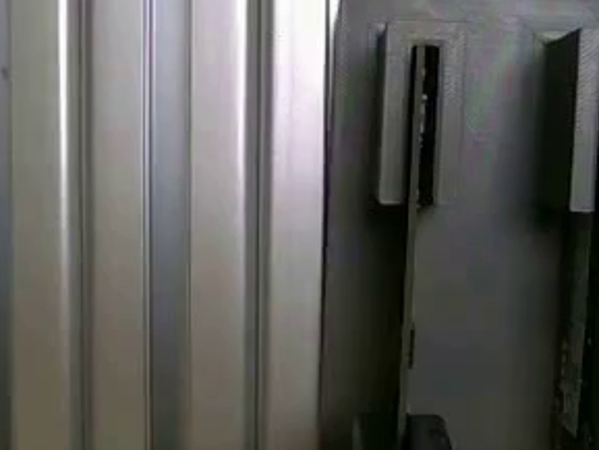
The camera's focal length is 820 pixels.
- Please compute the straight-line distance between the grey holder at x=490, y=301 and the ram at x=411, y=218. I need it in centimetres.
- Just about 3.4 centimeters.
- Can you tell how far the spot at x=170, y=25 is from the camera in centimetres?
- It's roughly 18.1 centimeters from the lens.
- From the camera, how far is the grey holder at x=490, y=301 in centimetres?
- Around 17.7 centimeters.
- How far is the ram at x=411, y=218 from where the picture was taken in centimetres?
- The camera is 15.6 centimeters from the ram at x=411, y=218.
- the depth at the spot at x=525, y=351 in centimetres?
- 17.8 centimeters from the camera.
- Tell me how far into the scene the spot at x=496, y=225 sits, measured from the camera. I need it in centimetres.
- Roughly 17.6 centimeters from the viewpoint.
